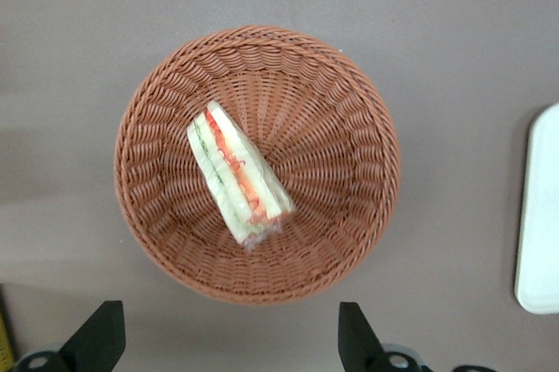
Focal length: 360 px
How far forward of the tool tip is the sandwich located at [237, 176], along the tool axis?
171 millimeters
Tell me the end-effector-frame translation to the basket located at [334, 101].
Right: 91 millimeters, then up: 108 millimeters, then forward: 245 millimeters
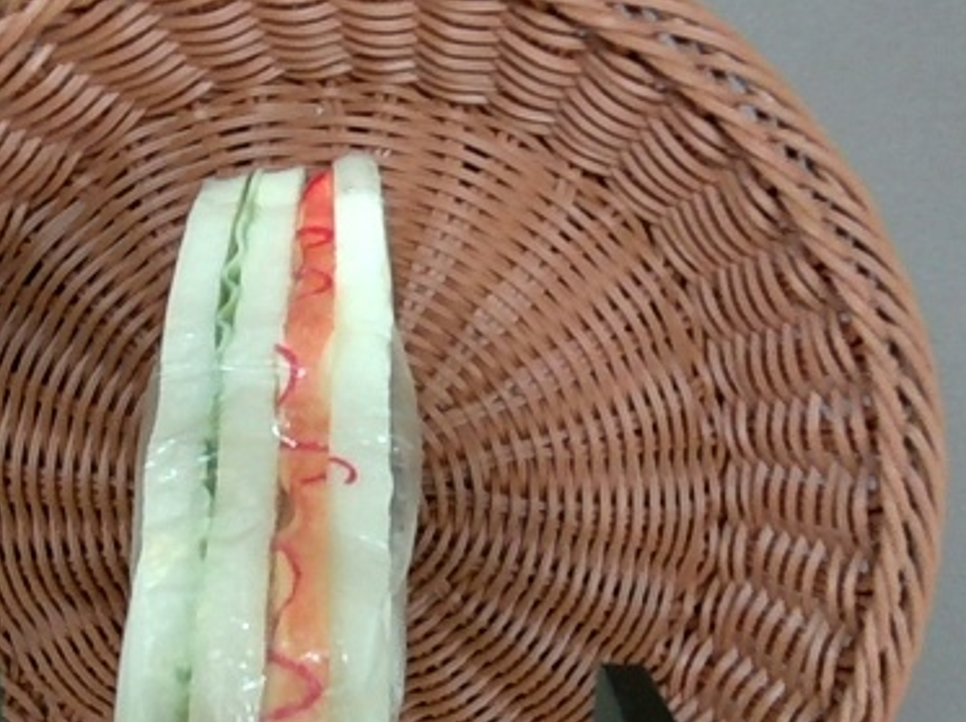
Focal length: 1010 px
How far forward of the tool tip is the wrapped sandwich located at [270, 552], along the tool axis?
25 millimeters
